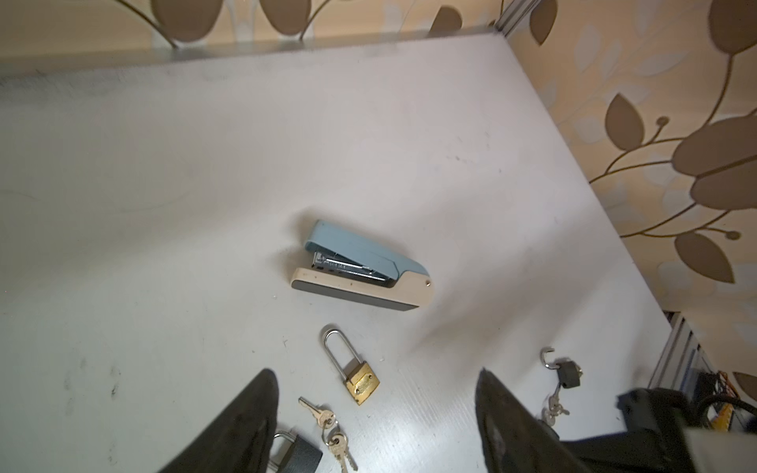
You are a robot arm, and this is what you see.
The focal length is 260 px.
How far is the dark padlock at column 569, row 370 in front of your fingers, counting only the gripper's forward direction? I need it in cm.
19.8
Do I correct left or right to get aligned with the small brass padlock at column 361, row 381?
left
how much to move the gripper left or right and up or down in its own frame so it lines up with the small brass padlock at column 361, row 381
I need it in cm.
left: 1.4; down: 15.6
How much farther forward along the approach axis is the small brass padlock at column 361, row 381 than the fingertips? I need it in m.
0.117
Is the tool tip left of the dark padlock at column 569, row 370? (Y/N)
Y.
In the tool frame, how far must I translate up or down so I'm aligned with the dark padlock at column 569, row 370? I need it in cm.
down: 25.0
